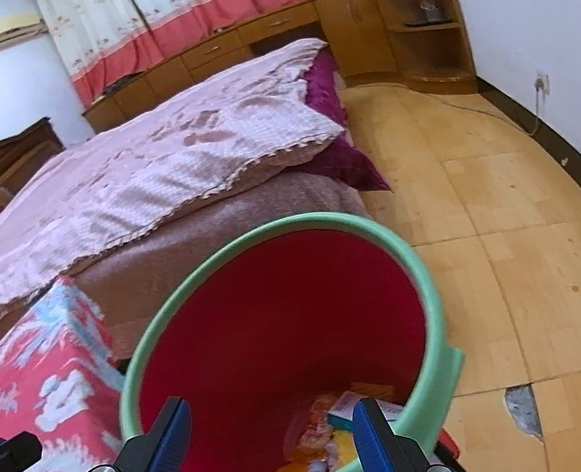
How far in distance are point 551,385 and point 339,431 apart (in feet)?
1.764

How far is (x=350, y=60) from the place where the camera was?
246.8 cm

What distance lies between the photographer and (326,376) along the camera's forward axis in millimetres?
415

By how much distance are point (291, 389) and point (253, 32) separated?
2791mm

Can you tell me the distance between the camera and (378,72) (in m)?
2.424

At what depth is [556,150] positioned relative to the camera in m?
1.110

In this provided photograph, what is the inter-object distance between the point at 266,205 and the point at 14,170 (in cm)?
244.0

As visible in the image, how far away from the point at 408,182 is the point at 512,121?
30.43 inches

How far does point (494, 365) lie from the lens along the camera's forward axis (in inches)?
25.65

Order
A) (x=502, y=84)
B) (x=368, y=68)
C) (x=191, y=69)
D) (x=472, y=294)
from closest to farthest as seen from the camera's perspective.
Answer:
(x=472, y=294) → (x=502, y=84) → (x=368, y=68) → (x=191, y=69)

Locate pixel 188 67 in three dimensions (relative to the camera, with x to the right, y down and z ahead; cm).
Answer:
(-80.4, -144.7, 268.8)

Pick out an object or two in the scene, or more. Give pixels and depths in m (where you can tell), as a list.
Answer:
- small box (348, 408)
- wooden floor (573, 292): 0.699 m
- flowered counter (50, 379): 0.263 m

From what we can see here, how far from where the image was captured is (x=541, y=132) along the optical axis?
3.964 ft

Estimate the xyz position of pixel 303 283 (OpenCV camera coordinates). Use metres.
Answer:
(0.013, 0.045, 0.341)

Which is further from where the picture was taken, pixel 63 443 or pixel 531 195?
pixel 531 195

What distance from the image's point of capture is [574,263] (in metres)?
0.762

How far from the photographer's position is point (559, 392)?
0.535 meters

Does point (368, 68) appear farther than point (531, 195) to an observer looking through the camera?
Yes
